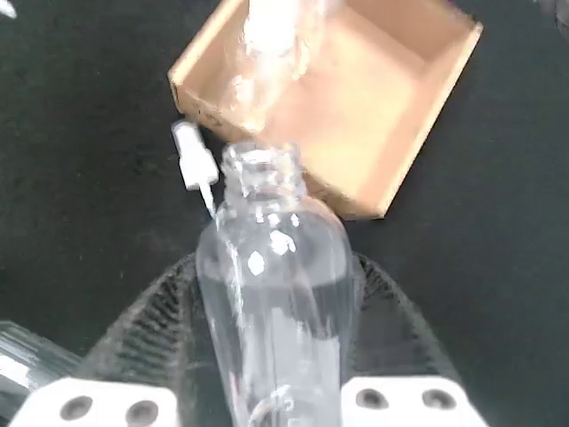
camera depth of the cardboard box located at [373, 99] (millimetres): 315
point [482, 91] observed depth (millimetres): 336
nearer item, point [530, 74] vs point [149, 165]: point [149, 165]
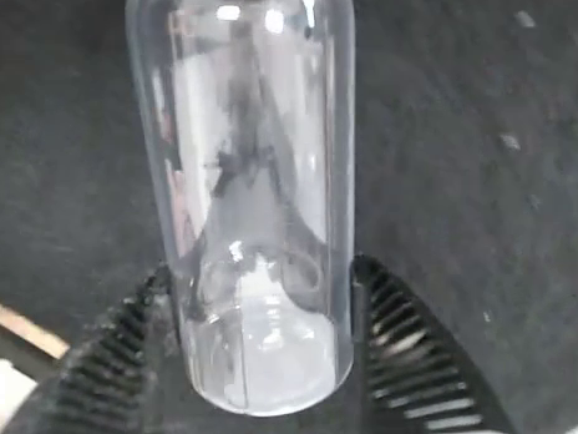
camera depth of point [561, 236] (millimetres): 157
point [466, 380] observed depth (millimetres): 94
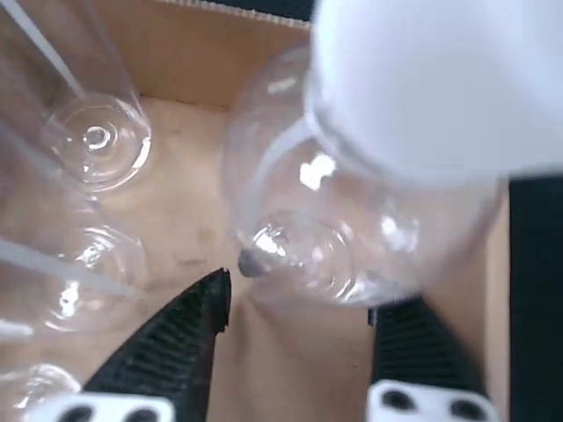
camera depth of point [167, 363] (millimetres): 84
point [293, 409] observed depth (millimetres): 127
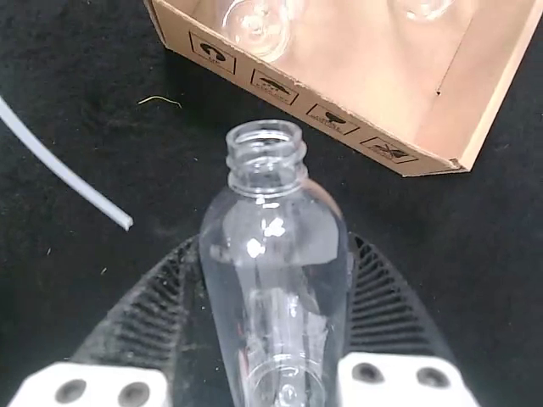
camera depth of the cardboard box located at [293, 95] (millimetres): 181
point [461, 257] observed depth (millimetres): 224
